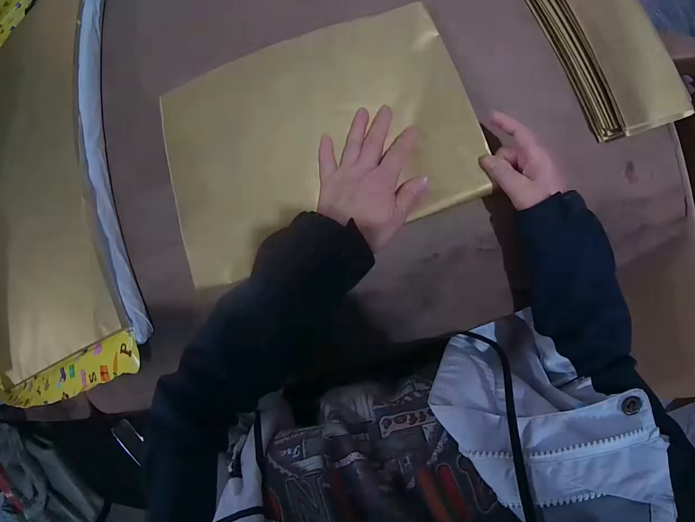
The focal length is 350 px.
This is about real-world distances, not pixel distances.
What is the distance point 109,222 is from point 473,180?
1.422 ft

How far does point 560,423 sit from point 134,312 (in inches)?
17.00

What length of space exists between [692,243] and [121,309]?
78.6cm

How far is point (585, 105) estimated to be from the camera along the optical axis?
1.026ft

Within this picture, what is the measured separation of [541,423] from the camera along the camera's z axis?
173mm

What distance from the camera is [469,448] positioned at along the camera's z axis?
171 millimetres

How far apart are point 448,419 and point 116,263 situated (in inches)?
15.28

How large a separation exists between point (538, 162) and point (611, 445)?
24.2 centimetres

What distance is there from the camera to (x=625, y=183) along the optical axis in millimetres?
328

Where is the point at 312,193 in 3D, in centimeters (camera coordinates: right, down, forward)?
(-3.8, -7.0, 35.7)

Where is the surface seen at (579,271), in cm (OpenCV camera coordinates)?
(20.8, 1.3, 26.2)

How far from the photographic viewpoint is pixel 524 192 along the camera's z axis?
28.2 cm

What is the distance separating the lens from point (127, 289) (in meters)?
0.359

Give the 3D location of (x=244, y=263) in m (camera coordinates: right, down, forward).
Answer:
(-0.114, 0.004, 0.370)

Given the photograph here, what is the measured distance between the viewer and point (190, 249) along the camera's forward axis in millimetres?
373

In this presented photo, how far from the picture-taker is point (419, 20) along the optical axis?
1.059 feet

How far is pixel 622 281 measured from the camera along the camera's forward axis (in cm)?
44.5
